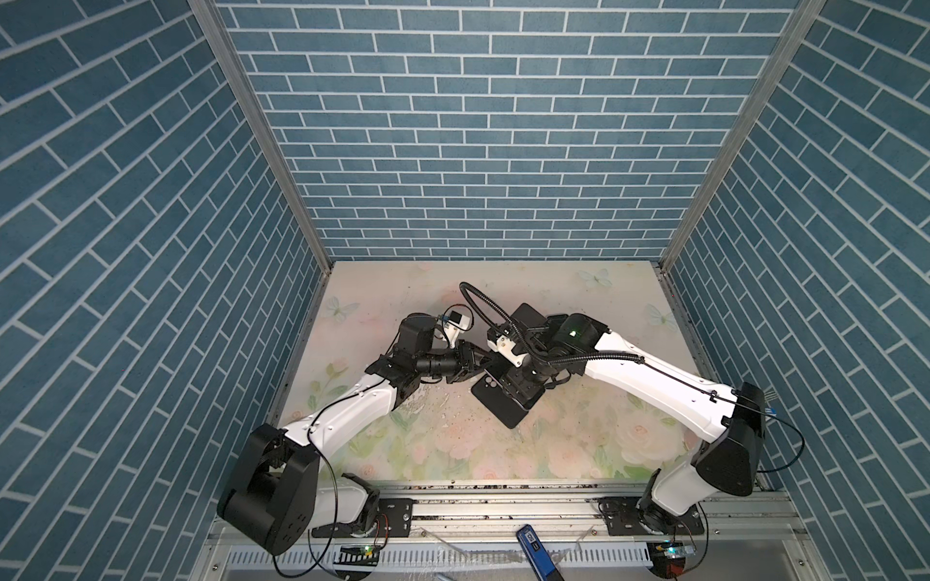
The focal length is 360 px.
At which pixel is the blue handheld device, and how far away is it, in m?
(543, 566), 0.693 m
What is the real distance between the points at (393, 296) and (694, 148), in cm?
96.1
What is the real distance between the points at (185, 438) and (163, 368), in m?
0.146
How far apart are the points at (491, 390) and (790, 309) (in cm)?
70.0
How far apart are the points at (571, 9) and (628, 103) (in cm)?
25.0
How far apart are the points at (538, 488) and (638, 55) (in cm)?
100.0
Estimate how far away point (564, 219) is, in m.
1.132
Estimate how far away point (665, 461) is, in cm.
83.4
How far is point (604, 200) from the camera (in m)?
1.072
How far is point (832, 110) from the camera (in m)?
0.679
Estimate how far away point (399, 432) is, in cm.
87.3
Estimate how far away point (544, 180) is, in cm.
102.5
